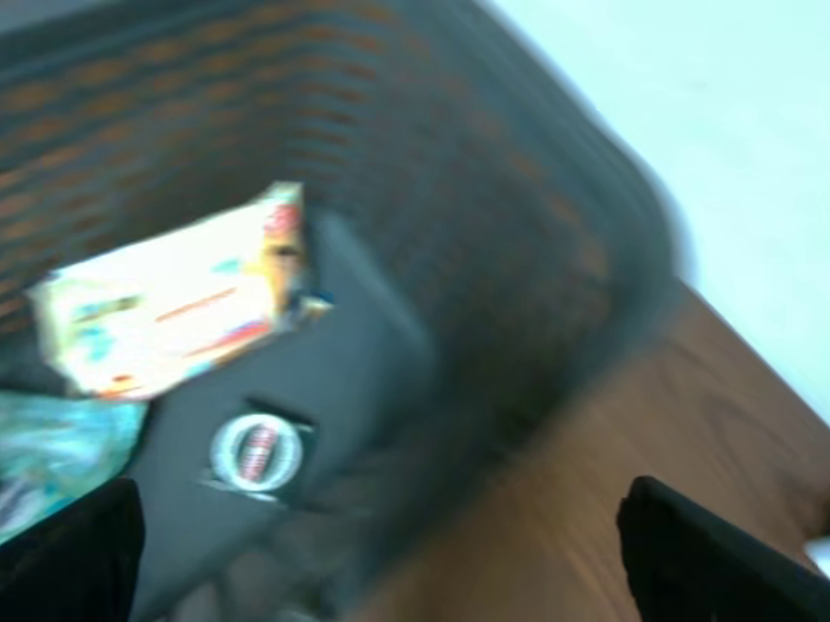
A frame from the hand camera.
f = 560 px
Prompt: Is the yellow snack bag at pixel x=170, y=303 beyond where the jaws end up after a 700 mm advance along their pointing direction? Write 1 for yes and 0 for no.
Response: 0

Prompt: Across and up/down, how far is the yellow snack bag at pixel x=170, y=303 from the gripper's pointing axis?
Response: 156 mm left and 105 mm down

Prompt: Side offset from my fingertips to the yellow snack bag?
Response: 156 mm left

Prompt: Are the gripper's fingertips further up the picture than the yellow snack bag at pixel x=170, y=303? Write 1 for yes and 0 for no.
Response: 0

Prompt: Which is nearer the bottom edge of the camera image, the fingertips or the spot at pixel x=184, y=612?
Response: the spot at pixel x=184, y=612

